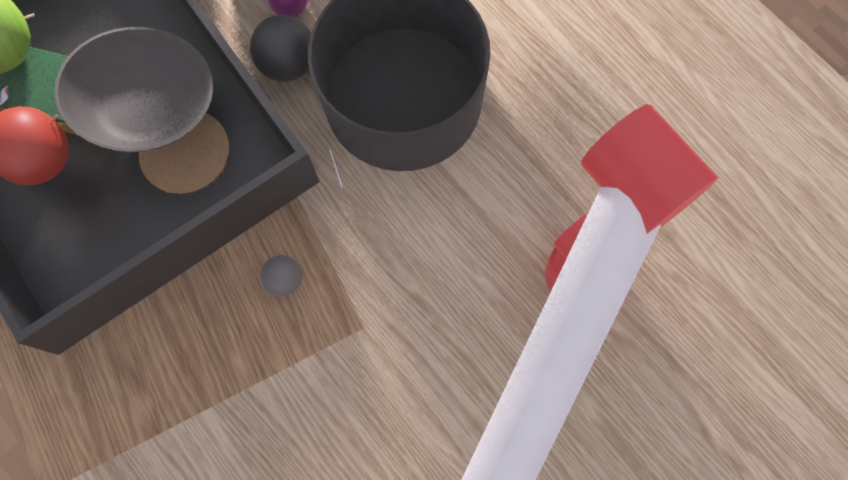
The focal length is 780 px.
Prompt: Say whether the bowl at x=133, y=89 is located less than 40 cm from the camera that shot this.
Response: no

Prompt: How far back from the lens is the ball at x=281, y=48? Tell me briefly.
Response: It's about 76.0 cm away.

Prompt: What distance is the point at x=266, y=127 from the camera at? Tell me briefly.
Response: It's roughly 80.1 cm from the lens.

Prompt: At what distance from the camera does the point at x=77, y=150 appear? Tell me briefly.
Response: About 79.7 cm from the camera.

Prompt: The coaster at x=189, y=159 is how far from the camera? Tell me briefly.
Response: Its depth is about 78.8 cm.

